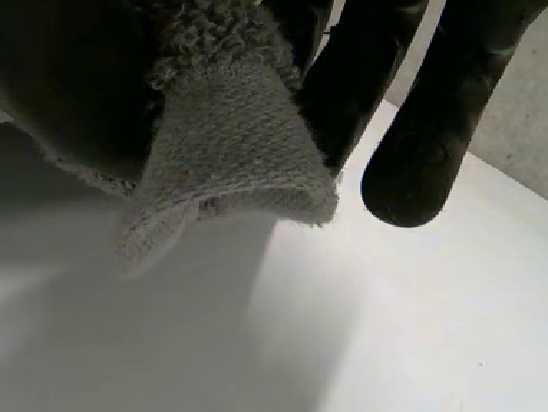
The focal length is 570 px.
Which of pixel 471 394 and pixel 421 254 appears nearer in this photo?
pixel 471 394

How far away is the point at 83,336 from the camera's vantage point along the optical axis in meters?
0.15

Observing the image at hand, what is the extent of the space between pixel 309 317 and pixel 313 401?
41 mm

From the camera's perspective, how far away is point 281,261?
0.773 ft

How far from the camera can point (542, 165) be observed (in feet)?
2.05

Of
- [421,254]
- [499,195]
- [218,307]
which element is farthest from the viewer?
[499,195]

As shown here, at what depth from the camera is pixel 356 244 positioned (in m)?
0.28

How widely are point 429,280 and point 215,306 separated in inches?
5.63

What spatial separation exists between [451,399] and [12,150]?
0.19 meters

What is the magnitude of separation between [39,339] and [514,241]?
372mm

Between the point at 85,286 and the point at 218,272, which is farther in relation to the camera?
the point at 218,272

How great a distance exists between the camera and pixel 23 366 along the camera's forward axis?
0.437ft

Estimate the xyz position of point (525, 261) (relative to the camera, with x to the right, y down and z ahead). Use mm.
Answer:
(173, 39, 402)

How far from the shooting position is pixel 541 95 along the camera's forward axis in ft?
1.99

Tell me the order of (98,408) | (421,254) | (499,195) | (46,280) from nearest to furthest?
(98,408) < (46,280) < (421,254) < (499,195)

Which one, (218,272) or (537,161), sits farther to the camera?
(537,161)

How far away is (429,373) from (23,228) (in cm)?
15.9

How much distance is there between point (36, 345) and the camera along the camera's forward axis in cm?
14.0

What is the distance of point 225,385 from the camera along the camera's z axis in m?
0.16

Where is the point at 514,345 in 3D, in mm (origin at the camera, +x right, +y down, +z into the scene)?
(116, 68, 281)

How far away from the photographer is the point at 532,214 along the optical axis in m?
0.54

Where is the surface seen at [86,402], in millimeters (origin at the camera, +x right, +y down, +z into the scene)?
(-46, 48, 134)
